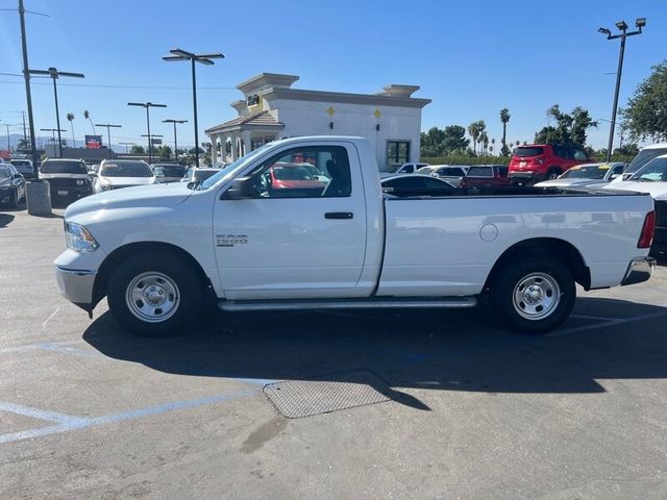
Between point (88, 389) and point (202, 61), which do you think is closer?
point (88, 389)

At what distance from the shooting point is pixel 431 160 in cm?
4969

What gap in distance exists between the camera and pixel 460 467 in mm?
3188

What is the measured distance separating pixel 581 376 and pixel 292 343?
267 centimetres

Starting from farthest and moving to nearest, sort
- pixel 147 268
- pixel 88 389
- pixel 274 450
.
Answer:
1. pixel 147 268
2. pixel 88 389
3. pixel 274 450

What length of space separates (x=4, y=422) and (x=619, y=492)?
3.98 meters

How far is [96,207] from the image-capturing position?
16.7ft

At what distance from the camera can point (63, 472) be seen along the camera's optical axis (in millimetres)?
3088

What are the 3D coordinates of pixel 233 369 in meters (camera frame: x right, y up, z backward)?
(-0.88, -1.06, -4.62)

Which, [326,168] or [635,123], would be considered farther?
[635,123]

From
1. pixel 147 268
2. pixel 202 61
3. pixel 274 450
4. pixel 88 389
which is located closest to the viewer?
pixel 274 450

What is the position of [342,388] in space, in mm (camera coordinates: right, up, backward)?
(72, -1128, -4266)

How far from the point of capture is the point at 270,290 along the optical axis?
520 centimetres

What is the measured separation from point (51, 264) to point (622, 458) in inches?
347

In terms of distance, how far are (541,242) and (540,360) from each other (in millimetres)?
1284

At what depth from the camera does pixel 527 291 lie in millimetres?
5543

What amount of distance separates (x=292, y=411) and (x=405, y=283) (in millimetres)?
1988

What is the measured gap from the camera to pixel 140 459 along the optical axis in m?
3.23

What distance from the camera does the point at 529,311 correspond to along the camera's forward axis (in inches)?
220

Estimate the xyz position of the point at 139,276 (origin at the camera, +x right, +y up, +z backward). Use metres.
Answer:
(-1.89, -0.26, -5.09)

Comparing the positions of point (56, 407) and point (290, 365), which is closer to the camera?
point (56, 407)

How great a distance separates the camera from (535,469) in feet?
10.4

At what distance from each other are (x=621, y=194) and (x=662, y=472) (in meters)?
3.19
